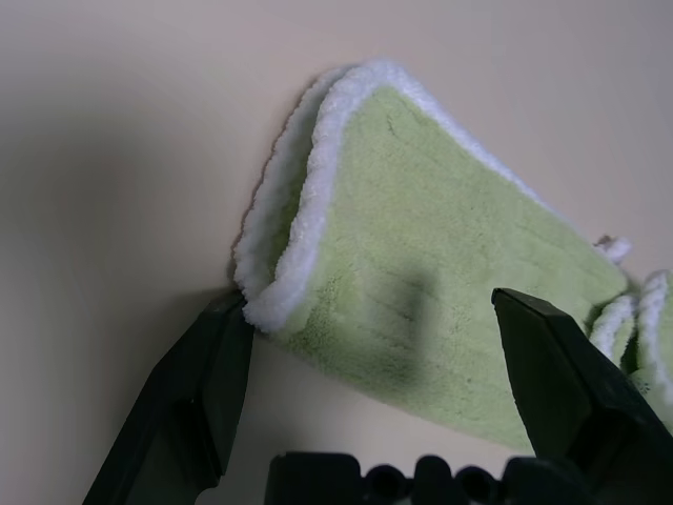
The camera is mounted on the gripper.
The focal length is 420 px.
Q1. Please tell me the depth of the towel @ column 421, row 242 as seen from the camera. Report lengths in mm. Answer in a sentence.
A1. I'd say 158 mm.

Q2. is the point at column 408, row 97 nearer to camera compared to the point at column 40, row 412
A2. no

Q3. How much further from the lens than the point at column 361, row 60 is the point at column 537, row 144? Report lengths in mm. Answer in a sentence.
A3. I'd say 65 mm.

Q4. For this image, determine the depth of the point at column 85, row 312. Report lengths in mm. Answer in a sentence.
A4. The point at column 85, row 312 sits about 96 mm away.

Q5. what depth is the point at column 362, row 45 at
Report lengths in mm. Tell me briefly.
A5. Roughly 155 mm from the viewpoint.

Q6. Can you tell how far the point at column 390, row 294 is from the camera? Report lengths in mm. Answer in a sentence.
A6. It's about 147 mm away.

